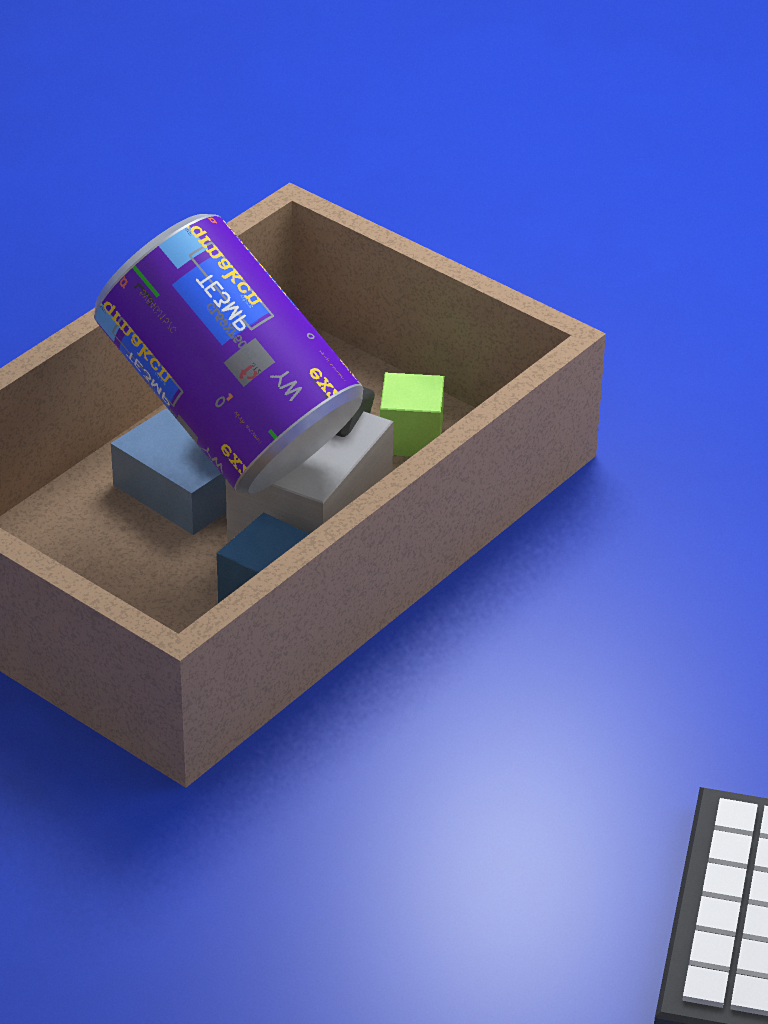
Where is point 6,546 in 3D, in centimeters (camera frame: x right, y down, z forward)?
(-16.4, 1.5, 122.6)

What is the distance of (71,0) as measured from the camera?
1.733 metres

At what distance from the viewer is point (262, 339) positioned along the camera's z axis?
124.3 cm

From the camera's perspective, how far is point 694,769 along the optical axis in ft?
4.045

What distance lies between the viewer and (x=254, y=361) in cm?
124.0

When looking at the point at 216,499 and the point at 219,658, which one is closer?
the point at 219,658

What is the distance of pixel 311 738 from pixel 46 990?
178 mm

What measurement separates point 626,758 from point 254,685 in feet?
0.545

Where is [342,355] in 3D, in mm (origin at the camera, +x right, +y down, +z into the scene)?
(-21, -81, 1454)

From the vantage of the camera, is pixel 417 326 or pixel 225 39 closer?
pixel 417 326

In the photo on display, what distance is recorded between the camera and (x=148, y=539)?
134.1 cm

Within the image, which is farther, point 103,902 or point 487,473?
point 487,473

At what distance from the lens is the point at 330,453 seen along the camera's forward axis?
4.315ft

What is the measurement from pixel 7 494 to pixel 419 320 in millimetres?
226

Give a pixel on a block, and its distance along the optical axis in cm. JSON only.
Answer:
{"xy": [413, 410], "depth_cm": 137.3}

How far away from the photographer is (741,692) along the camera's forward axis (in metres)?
1.271

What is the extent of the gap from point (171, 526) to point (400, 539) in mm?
130

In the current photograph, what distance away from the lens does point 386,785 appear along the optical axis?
4.012 feet
